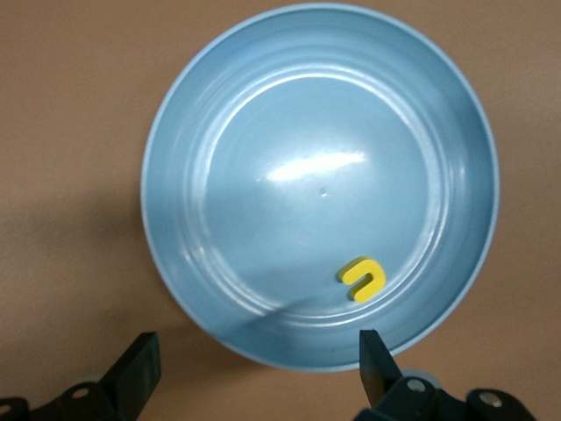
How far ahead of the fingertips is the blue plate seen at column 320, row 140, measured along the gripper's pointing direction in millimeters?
48 mm.
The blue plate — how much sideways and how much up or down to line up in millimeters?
Right: 34 mm; up: 97 mm.
